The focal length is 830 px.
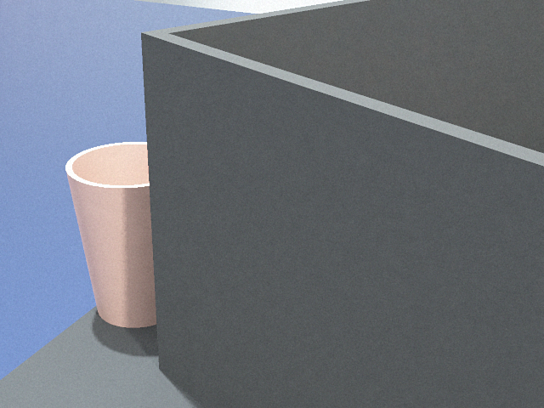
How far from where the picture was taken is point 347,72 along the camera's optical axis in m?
0.426

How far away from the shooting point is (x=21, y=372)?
1.361 feet

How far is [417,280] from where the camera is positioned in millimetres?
261

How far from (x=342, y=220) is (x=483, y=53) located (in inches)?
10.16

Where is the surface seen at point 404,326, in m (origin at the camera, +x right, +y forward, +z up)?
(0.043, 0.271, -0.040)

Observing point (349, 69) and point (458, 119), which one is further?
point (458, 119)

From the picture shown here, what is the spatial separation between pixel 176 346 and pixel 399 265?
166mm

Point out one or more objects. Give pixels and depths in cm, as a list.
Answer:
- cup (116, 229): 42.1 cm

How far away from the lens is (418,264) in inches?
10.17

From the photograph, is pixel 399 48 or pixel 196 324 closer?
pixel 196 324

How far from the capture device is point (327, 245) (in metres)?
0.290

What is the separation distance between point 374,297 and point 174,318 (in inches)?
5.53

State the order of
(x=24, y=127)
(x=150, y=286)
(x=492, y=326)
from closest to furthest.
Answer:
(x=492, y=326) < (x=150, y=286) < (x=24, y=127)

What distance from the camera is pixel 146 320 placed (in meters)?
0.452

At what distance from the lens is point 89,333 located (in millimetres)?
447

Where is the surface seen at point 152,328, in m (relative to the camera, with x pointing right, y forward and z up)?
(-0.065, 0.453, -0.068)

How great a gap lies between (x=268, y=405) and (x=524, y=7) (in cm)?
30.5

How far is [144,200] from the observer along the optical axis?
0.414 meters
